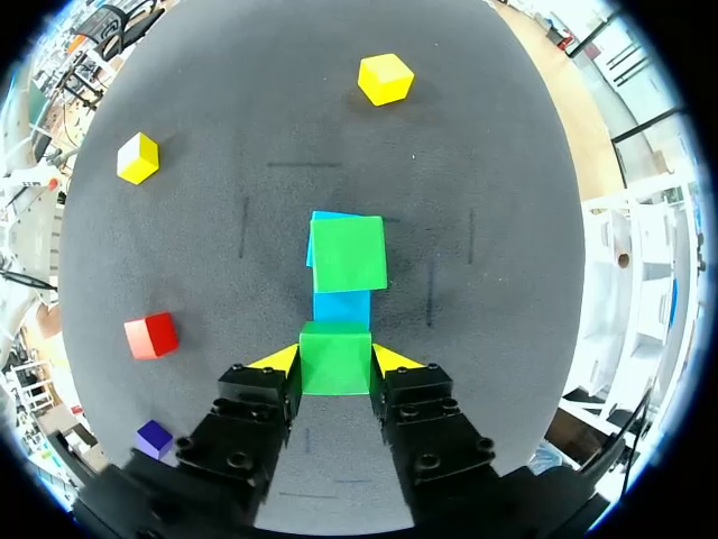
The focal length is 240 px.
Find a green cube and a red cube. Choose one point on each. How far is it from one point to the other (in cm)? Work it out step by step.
Green cube: at (348, 246), depth ≈ 9.4 cm
Red cube: at (150, 334), depth ≈ 11.8 cm
Gap in the image plane ≈ 14.7 cm
Depth gap = 11.8 − 9.4 = 2.4 cm
Distance = √(gap in the image plane² + depth gap²) = √(14.7² + 2.4²) = 14.9 cm
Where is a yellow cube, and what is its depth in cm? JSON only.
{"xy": [385, 81], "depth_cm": 12.9}
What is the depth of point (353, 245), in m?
0.094
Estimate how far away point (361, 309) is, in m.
0.119
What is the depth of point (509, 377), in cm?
14.8
